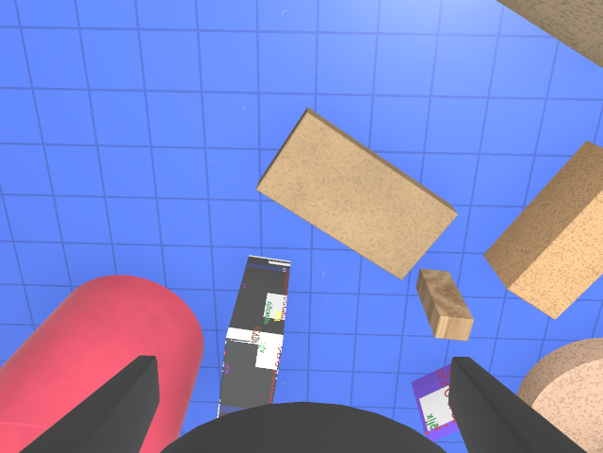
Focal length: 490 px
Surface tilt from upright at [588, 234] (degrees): 90
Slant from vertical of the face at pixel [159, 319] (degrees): 1
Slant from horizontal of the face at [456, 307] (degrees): 90
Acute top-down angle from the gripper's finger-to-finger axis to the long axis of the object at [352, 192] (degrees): 33
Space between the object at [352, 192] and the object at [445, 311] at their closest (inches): 0.5
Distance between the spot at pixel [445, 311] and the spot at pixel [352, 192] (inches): 3.7
